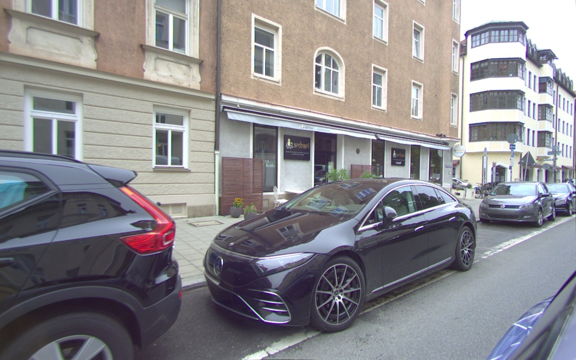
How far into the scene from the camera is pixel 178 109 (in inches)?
357

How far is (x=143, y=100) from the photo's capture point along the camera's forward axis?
8296 millimetres

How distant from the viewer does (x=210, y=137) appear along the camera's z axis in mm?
9522

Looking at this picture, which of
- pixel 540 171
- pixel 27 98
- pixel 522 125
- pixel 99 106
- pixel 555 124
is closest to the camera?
pixel 99 106

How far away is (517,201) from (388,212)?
297 inches

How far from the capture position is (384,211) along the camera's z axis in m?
4.50

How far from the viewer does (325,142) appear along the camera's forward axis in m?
15.5

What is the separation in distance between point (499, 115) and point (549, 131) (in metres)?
11.2

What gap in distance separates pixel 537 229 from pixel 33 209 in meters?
11.6

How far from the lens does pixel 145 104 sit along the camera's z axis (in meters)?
8.31

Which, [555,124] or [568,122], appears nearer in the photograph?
[555,124]

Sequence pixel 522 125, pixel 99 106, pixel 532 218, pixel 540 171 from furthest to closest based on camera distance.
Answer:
pixel 540 171
pixel 522 125
pixel 532 218
pixel 99 106

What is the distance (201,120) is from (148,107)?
1.59m

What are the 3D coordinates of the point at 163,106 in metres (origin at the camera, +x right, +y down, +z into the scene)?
(-3.56, -1.99, 8.81)

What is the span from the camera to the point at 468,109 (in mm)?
32831

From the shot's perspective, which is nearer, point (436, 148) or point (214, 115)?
point (214, 115)

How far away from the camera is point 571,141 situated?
4675 cm

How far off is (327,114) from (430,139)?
9.40m

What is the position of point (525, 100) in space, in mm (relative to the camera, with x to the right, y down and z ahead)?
(25440, -7755, 31457)

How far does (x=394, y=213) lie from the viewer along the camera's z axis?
458 centimetres

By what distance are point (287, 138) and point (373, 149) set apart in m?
5.46

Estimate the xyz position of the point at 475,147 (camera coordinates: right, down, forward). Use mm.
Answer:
(20578, -2976, 31934)

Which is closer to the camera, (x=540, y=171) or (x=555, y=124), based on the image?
(x=540, y=171)
